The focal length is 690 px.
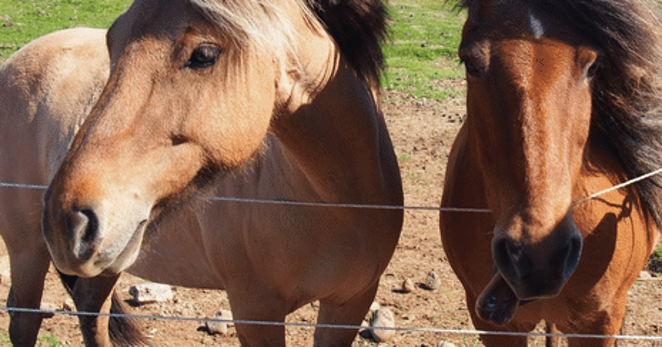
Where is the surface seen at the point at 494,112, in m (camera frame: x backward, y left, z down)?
(-2.01, -0.48, -0.18)

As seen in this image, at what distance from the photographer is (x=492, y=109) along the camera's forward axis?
2012 mm

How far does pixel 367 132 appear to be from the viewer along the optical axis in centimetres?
269

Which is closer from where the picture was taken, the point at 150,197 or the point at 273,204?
the point at 150,197

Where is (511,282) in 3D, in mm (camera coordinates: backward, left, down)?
(-1833, -487, 293)

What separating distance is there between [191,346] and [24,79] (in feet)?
6.27

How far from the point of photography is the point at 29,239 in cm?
376

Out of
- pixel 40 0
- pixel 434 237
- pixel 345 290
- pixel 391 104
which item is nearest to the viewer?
pixel 345 290

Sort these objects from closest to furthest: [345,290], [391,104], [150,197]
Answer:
[150,197] → [345,290] → [391,104]

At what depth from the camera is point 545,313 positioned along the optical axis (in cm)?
268

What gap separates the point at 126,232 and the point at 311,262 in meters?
1.05

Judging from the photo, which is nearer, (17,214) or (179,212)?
(179,212)

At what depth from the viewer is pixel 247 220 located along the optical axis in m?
2.80

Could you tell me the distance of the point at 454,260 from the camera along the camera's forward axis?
305cm

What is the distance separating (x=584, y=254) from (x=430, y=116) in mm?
6807

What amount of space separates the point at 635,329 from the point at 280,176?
2788 millimetres

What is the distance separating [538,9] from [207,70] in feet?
3.26

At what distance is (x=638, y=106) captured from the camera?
7.68 feet

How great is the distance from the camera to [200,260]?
129 inches

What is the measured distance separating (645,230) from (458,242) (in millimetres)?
762

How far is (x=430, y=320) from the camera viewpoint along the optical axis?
4.65 m

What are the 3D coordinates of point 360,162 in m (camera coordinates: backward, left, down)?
(-2.69, -0.12, -0.04)
